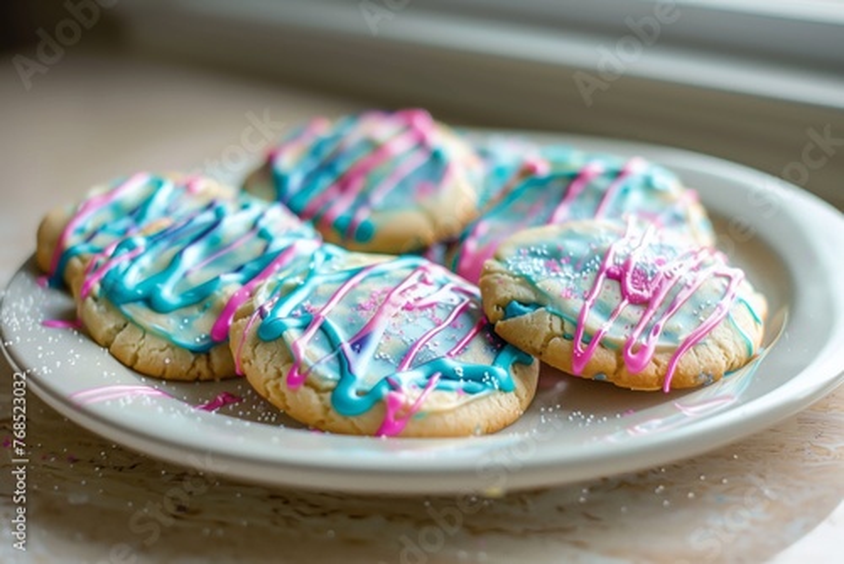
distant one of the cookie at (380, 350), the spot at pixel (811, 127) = The spot at pixel (811, 127).
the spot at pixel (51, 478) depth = 41.6 centimetres.
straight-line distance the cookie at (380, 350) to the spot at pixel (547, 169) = 11.3 centimetres.
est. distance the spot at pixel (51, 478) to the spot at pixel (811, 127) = 28.1 centimetres.
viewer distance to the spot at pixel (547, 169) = 50.6 centimetres.
